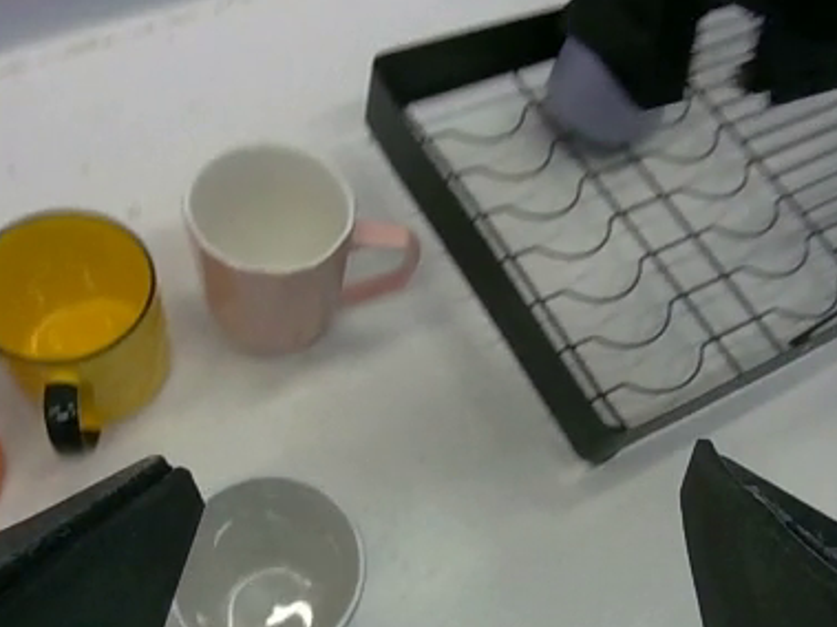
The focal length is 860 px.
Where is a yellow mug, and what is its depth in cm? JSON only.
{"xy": [60, 294], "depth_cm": 47.3}
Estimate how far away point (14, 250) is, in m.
0.428
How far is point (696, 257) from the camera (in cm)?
58.3
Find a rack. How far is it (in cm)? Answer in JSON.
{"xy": [650, 277], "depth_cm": 56.8}
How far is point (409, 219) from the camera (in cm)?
57.1
